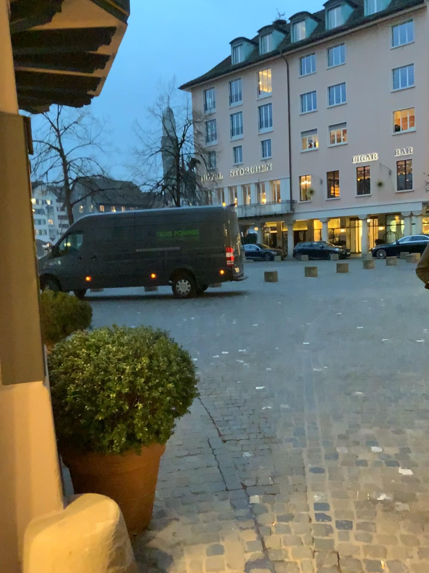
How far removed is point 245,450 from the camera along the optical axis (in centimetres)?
332

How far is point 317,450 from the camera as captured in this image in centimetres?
324

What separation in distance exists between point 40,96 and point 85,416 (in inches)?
134

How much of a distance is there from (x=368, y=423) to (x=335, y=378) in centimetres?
122

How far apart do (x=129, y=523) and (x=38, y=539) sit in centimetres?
74

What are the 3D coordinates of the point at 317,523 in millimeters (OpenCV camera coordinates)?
(518, 1215, 2373)

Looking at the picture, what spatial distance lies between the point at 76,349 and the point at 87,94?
3079 mm

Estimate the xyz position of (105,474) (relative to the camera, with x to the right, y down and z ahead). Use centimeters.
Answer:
(-51, 91, 224)

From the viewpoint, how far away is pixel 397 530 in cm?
227

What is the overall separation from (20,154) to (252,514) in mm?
2054

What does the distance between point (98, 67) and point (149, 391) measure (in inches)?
118

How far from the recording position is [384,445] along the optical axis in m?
3.23

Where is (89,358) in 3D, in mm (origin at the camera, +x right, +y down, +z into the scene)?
(-576, 361, 2203)

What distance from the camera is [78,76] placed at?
4207 millimetres

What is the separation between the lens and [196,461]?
3.19 meters

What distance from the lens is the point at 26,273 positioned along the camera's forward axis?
1.74 m

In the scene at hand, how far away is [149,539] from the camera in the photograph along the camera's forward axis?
228 centimetres

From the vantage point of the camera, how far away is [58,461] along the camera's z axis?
1.94m

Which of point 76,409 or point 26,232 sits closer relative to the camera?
point 26,232
